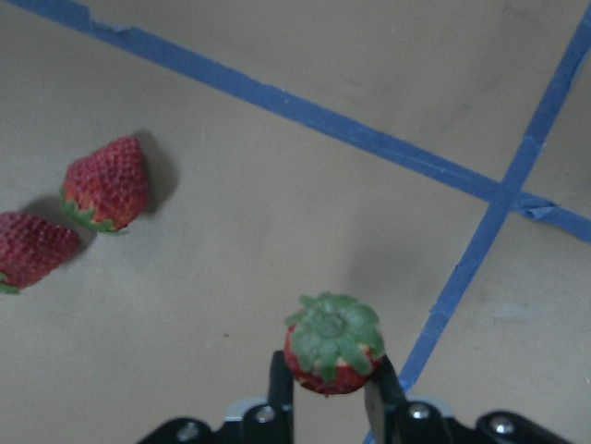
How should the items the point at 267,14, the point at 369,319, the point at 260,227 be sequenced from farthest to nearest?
the point at 260,227, the point at 267,14, the point at 369,319

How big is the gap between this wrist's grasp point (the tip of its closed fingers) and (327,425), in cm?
7.4

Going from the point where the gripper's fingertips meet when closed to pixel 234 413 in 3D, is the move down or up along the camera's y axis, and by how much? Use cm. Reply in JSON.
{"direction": "down", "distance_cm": 3.3}

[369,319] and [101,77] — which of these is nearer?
[369,319]

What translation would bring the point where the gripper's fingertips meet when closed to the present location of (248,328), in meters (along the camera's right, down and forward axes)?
(-0.035, -0.008, 0.043)

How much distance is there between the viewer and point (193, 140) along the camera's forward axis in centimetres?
18.0

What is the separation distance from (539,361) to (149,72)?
22.6 centimetres

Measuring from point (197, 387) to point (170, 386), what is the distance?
0.01 metres

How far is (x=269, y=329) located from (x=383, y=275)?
0.06m

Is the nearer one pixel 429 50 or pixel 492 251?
pixel 429 50

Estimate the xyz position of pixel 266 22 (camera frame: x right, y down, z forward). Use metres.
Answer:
(-0.012, -0.079, 0.169)

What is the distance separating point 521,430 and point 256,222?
0.12m

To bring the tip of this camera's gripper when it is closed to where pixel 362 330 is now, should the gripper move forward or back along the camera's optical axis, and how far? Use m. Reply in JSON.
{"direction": "back", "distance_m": 0.033}

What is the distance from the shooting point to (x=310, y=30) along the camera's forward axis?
0.558 feet

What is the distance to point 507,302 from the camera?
0.20 metres

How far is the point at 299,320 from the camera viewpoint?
0.441ft

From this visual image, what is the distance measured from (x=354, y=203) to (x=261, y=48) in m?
0.07

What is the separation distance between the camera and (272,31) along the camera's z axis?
17.0 cm

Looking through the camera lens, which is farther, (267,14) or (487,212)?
(487,212)

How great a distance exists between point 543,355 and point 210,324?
16.5cm

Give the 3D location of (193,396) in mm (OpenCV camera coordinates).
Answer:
(-51, 85, 211)

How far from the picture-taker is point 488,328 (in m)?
0.21

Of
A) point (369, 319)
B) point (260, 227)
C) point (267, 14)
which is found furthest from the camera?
point (260, 227)

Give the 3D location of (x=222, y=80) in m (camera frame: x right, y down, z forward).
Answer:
(-0.030, -0.058, 0.174)

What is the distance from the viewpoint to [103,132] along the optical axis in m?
0.18

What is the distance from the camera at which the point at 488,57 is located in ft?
0.57

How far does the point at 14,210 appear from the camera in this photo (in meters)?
0.18
